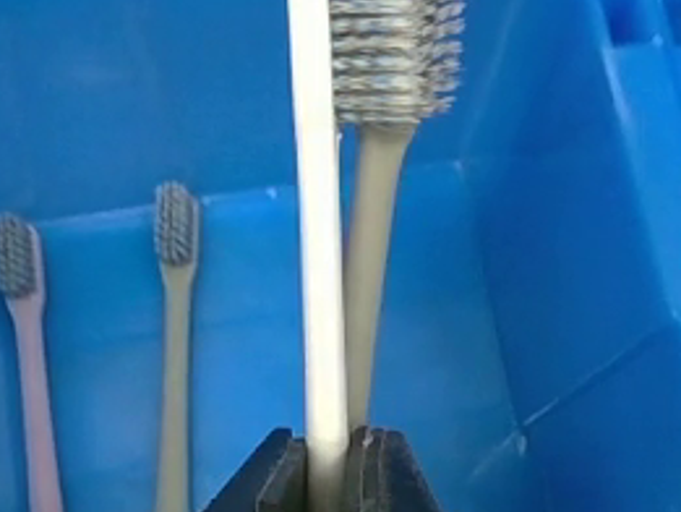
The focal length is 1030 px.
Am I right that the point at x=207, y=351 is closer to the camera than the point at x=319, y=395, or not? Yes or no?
No
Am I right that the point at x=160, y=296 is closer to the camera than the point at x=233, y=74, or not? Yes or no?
No
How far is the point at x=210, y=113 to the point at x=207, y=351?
Around 63 mm
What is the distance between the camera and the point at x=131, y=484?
Around 246 mm
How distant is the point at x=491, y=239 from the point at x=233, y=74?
Around 80 mm
